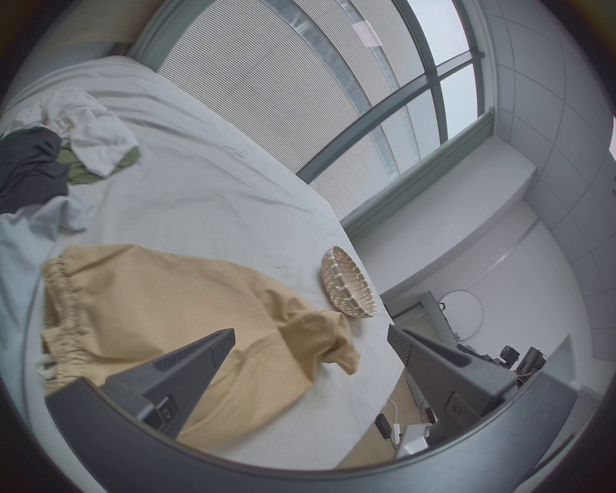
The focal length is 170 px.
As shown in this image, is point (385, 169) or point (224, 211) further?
point (385, 169)

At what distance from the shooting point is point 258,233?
16.59 inches

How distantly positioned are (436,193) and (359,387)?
2145mm

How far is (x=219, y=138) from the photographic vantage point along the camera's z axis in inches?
22.06

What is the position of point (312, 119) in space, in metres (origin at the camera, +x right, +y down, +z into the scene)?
(0.039, -0.974, 1.086)

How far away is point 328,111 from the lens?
105.8 cm

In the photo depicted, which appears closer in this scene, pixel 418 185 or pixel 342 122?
pixel 342 122

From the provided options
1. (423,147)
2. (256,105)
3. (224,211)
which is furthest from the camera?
(423,147)

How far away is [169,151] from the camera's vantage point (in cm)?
30.5

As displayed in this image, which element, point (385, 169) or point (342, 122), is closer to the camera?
point (342, 122)

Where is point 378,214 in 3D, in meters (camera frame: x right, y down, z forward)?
(0.817, -0.363, 1.798)

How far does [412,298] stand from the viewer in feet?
6.632

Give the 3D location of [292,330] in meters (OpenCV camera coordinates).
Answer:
(-0.022, 0.130, 0.239)

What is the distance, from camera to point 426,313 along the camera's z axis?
1.722 m

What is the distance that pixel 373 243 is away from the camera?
76.24 inches

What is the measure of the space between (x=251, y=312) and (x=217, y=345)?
15.5 centimetres

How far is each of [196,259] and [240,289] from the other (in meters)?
0.075

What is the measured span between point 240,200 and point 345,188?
134.9 centimetres

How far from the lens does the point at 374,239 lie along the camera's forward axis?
1940 millimetres

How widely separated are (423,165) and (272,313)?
6.606ft

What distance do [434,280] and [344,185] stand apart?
1.789 meters

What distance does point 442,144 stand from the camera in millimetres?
1332

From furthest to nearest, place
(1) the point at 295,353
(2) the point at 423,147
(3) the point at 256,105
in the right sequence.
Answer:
(2) the point at 423,147 > (3) the point at 256,105 > (1) the point at 295,353
